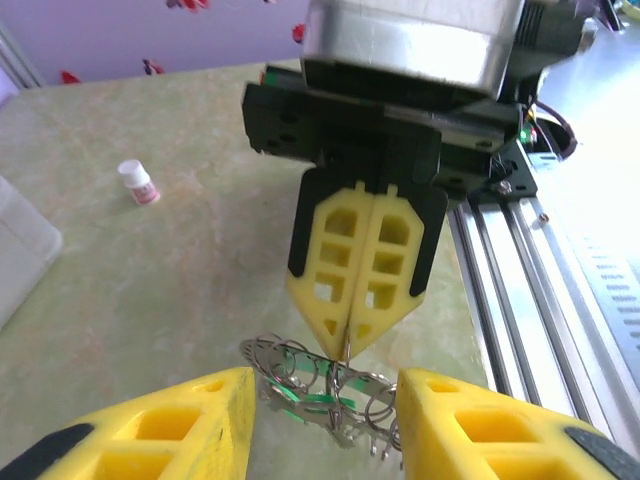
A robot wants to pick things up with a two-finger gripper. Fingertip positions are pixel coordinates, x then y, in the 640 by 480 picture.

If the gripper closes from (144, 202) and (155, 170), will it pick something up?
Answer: Yes

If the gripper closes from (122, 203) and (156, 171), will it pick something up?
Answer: Yes

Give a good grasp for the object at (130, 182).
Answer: [[121, 196], [159, 177]]

